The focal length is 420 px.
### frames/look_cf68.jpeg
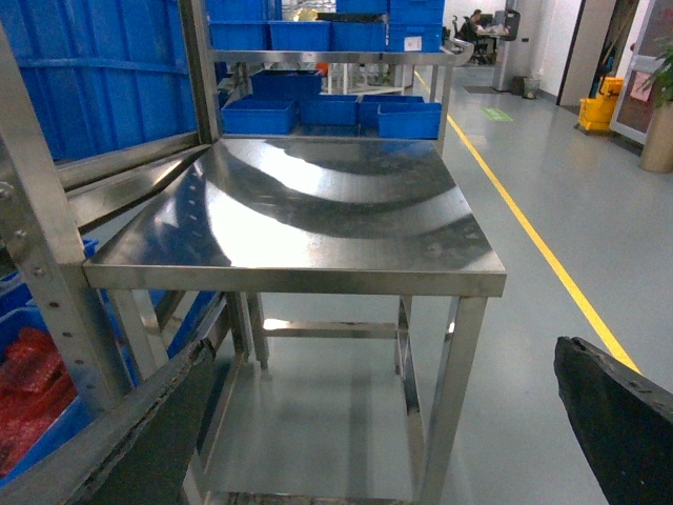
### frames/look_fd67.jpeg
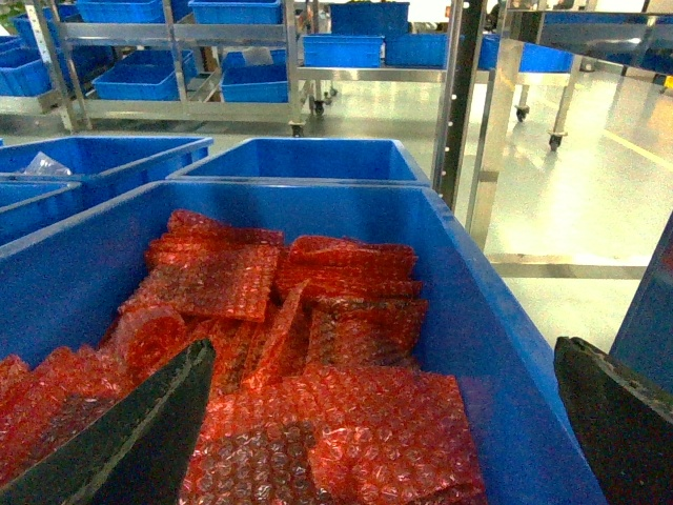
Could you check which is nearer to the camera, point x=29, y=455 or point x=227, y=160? Point x=29, y=455
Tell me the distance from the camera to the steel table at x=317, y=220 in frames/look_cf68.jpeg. 26.0 inches
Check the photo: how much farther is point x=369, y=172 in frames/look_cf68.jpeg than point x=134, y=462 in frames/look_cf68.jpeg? 31.5 inches
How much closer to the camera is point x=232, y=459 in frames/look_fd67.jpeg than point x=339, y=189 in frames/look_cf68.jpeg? 22.0 inches
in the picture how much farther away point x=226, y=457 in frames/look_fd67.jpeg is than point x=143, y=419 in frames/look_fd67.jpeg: 6.0 inches
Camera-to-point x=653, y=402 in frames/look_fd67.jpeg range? 3.0 inches
